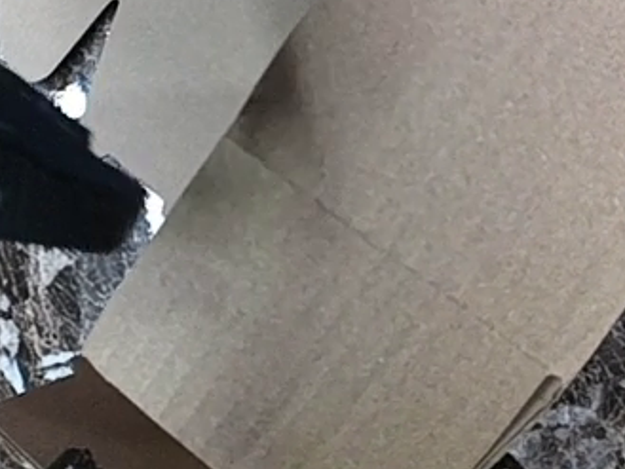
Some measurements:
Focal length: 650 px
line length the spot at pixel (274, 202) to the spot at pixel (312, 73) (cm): 1.8
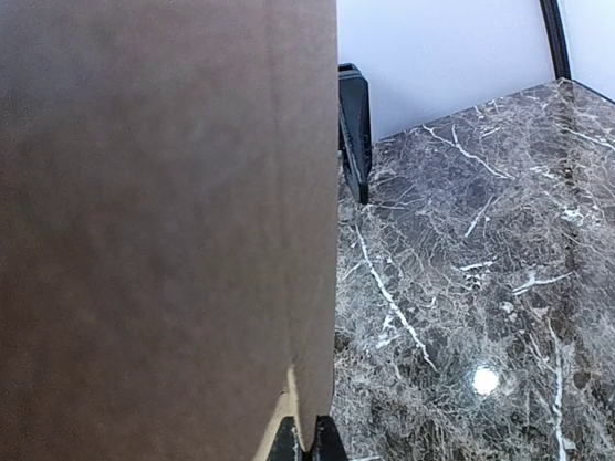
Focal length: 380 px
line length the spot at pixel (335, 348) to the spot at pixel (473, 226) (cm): 23.2
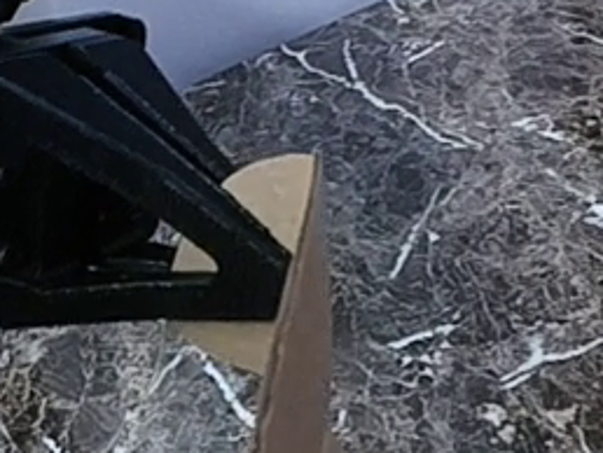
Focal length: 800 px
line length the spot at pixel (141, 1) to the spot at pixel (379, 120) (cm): 29.5
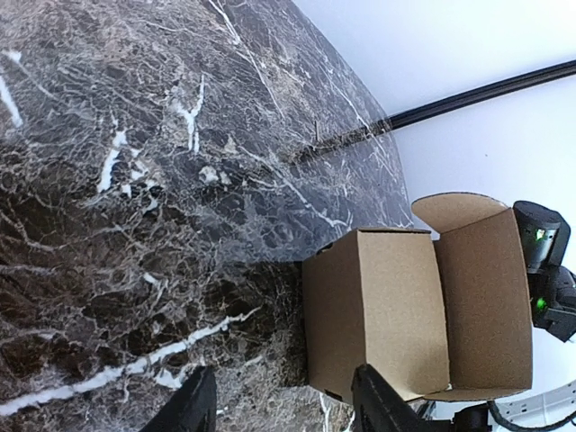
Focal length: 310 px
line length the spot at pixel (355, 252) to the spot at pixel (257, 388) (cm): 11.5
